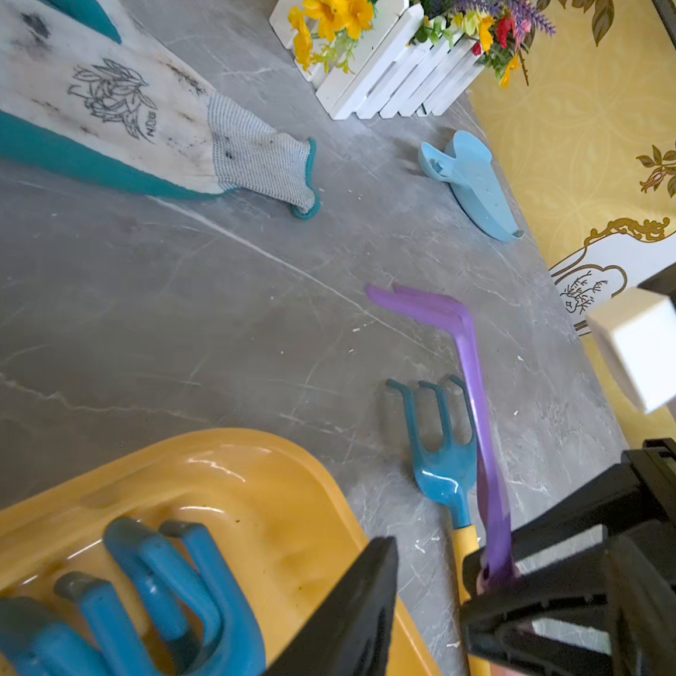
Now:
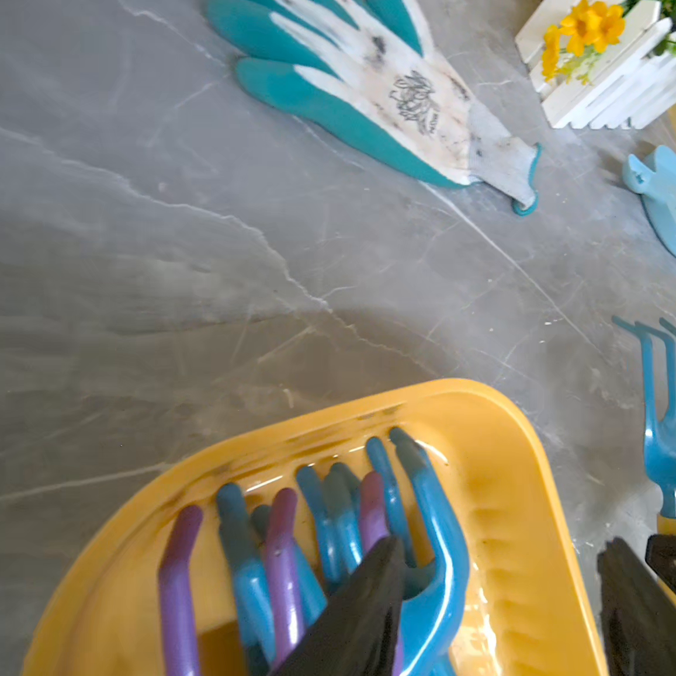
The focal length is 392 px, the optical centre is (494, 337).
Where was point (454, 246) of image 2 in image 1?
[214, 267]
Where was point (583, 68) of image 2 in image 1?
[343, 55]
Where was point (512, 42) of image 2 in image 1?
[266, 25]
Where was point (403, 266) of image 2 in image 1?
[135, 303]
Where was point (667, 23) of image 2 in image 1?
[419, 9]
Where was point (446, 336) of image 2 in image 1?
[217, 374]
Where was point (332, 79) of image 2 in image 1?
out of view
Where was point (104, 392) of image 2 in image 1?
out of view
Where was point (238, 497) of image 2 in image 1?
out of view
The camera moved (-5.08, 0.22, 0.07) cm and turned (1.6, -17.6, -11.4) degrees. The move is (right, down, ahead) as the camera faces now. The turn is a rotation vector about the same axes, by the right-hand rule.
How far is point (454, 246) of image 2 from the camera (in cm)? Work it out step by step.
Match in image 1: (214, 267)
Lens distortion: small
Without the rotation = (214, 267) rotated by (-1.6, 17.6, 11.4) degrees = (382, 252)
Shift in x = 382 - 454 = -72 px
Pixels from centre = 382 - 494 = -112 px
Depth = (focal length × move right - pixels from centre × move ahead) / shift = (392 × (-5.08) - (-112) × 0.07) / (-72) = (-1991.36 - (-7.84)) / (-72) = -1983.52 / (-72) = 27.5 cm
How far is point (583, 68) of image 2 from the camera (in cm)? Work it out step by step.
Match in image 1: (343, 55)
Lens distortion: small, but non-square pixels can throw off triangulation
Estimated depth ≈ 30.8 cm
